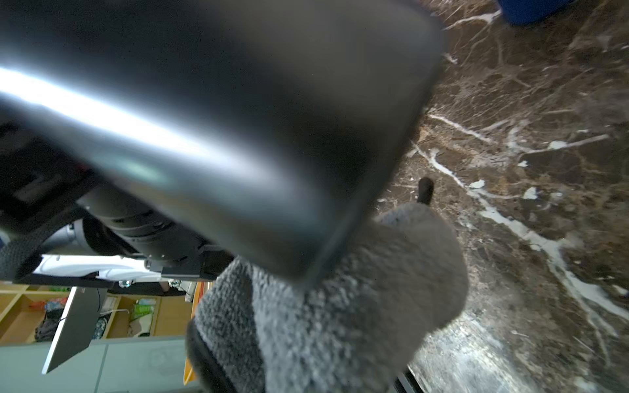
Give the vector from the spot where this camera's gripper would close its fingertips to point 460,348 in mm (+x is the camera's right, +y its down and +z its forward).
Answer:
(129, 75, 97)

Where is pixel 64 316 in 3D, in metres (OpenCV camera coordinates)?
(-0.640, 0.292, 0.564)

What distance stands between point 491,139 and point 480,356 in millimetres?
180

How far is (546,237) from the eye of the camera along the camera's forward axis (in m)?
0.165

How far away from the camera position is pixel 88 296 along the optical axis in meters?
0.622

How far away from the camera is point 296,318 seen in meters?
0.061

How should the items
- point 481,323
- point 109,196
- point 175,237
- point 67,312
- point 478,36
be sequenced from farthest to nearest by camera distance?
point 67,312 > point 478,36 > point 481,323 > point 175,237 > point 109,196

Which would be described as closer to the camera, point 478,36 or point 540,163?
point 540,163

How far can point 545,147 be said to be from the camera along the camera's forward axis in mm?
177

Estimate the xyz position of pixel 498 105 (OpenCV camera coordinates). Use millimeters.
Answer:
(180, -81, 212)

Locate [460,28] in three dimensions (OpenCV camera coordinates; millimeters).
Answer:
(179, -189, 265)

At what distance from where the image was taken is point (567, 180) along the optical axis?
6.42 inches

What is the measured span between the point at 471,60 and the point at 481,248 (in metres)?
0.193

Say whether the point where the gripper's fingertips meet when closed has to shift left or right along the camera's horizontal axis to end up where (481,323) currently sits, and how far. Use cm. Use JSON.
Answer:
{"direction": "right", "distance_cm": 14.2}

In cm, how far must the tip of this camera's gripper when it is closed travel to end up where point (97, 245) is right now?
17.5

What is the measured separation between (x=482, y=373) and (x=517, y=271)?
82mm

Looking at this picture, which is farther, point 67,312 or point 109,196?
point 67,312

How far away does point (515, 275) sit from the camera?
0.573ft

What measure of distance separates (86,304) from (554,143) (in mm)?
1009

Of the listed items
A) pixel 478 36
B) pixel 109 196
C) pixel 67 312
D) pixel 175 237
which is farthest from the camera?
pixel 67 312

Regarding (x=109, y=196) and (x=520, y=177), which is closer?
(x=109, y=196)

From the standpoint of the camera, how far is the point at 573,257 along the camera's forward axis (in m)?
0.152

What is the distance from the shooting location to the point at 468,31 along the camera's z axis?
0.255 m

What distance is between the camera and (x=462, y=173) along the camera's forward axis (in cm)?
22.5

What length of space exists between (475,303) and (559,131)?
14.6cm

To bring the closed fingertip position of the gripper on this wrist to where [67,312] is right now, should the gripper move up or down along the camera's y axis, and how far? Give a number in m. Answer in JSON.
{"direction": "down", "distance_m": 0.233}
